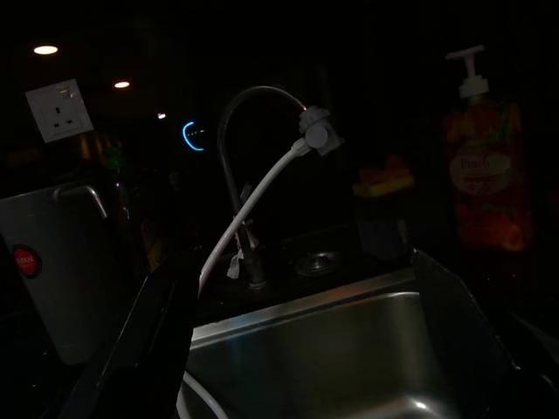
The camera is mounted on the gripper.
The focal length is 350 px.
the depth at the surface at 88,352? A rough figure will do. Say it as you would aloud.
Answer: Four hundred forty-eight millimetres
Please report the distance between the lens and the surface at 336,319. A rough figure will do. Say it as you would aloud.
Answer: Four hundred eighty-one millimetres
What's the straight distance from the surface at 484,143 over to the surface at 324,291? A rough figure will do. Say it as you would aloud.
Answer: Two hundred seventy-nine millimetres
